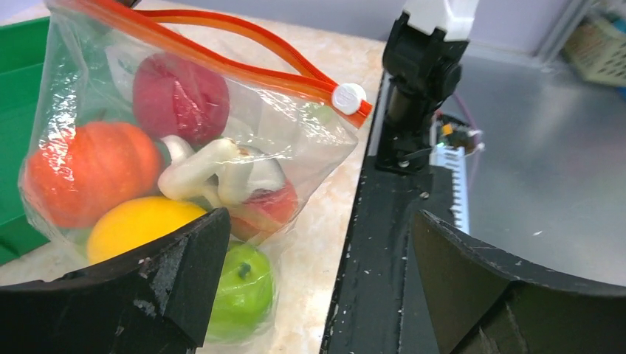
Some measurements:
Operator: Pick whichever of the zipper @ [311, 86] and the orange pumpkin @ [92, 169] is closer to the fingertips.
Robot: The zipper.
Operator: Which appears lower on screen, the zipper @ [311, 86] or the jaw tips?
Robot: The jaw tips.
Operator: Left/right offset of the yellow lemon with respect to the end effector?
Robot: 10.3 cm to the left.
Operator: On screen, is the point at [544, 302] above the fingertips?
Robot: No.
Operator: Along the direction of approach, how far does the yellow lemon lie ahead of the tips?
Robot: 2.4 cm.
